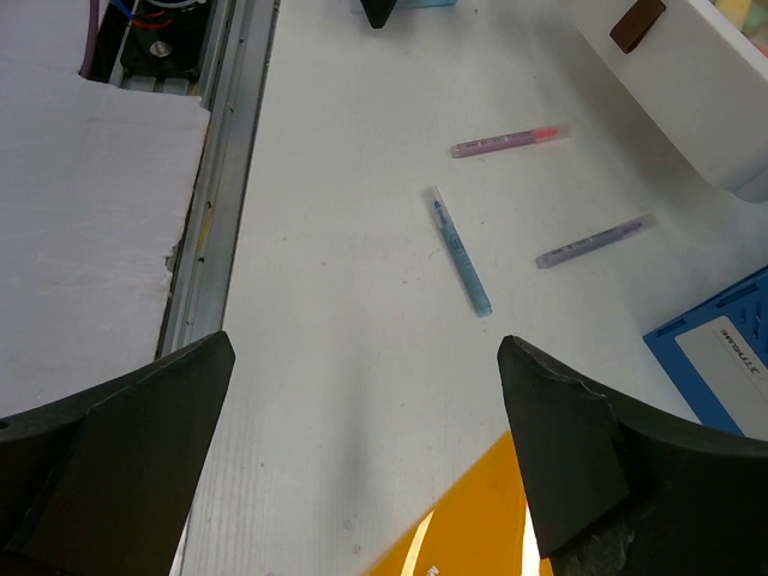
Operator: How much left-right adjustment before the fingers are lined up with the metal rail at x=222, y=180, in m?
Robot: Left 0.137 metres
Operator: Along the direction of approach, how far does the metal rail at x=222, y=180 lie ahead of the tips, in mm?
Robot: 253 millimetres
